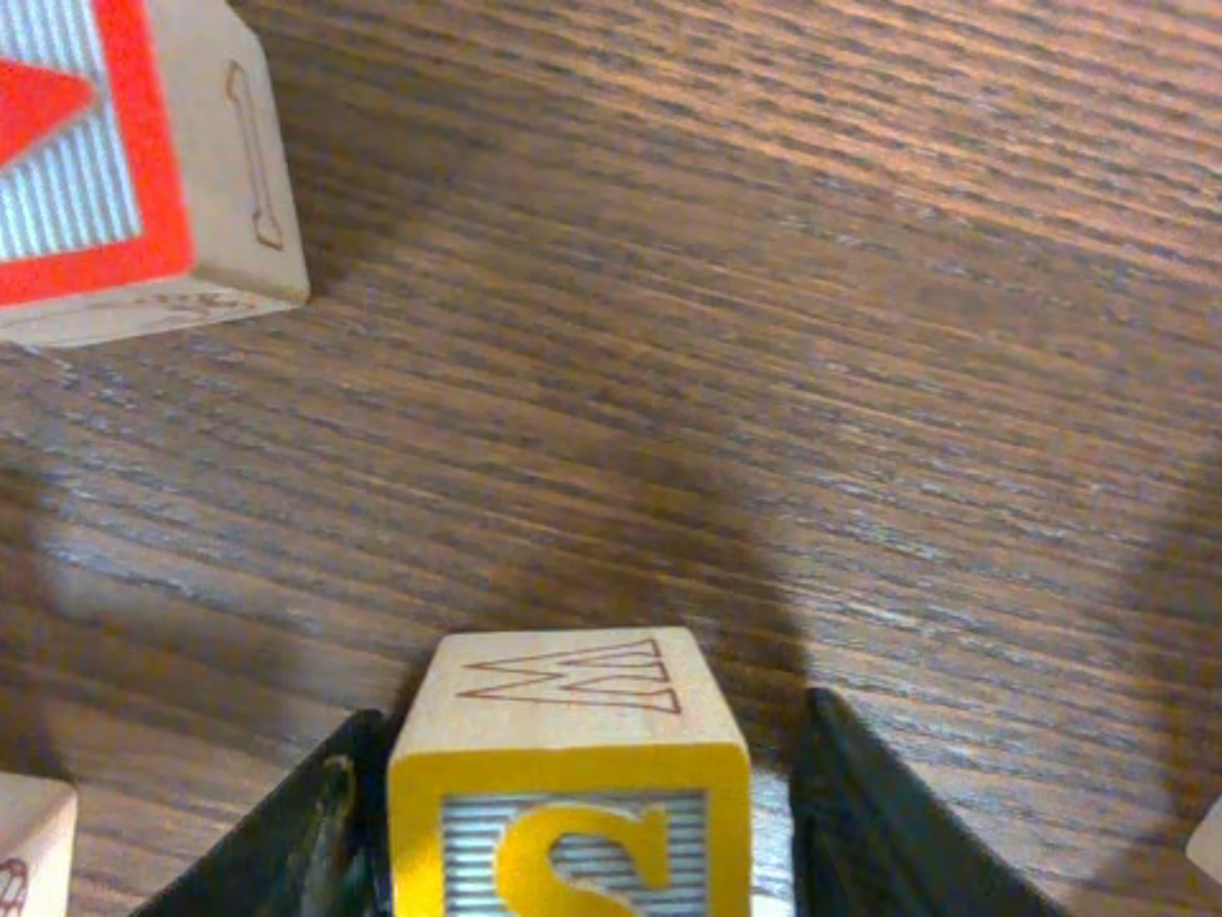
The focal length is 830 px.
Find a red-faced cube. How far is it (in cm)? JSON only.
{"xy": [29, 141], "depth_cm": 6.5}
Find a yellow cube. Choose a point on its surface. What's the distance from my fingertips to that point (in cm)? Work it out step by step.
Where the fingertips would meet: pixel (563, 753), depth ≈ 9.5 cm
Yellow cube: pixel (574, 762), depth ≈ 7.0 cm
Forward = object depth − fingertip depth = 7.0 − 9.5 = -2.5 cm
Right of the fingertips ≈ 0.1 cm
Down from the fingertips ≈ -0.8 cm
Straight-line distance = √(forward² + right² + down²) = √((-2.5)² + 0.1² + (-0.8)²) = 2.6 cm
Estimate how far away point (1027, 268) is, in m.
0.097
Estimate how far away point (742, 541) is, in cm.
10.0
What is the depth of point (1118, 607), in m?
0.101
